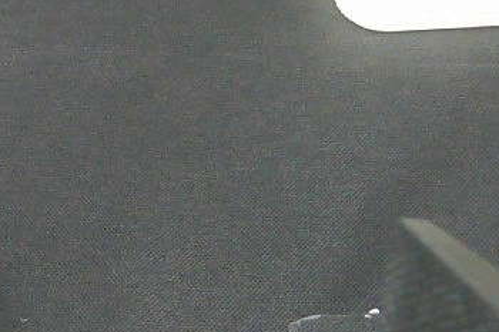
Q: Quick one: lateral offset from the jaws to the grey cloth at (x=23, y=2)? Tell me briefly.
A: For the grey cloth at (x=23, y=2): 9.6 cm left.
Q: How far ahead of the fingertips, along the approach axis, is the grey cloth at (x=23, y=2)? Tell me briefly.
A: Around 39.3 cm to go.
